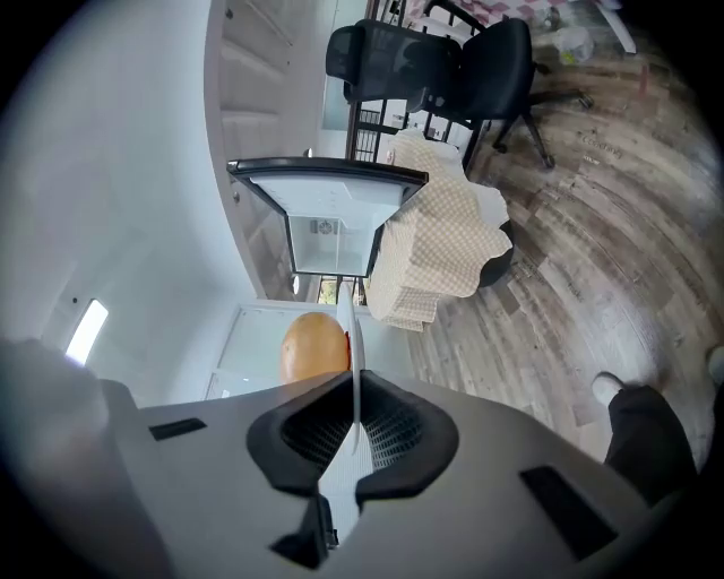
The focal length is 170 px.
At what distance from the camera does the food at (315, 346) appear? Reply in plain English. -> 126 mm.
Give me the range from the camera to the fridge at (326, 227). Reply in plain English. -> Approximately 1017 mm.
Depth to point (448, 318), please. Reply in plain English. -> Looks like 1443 mm.
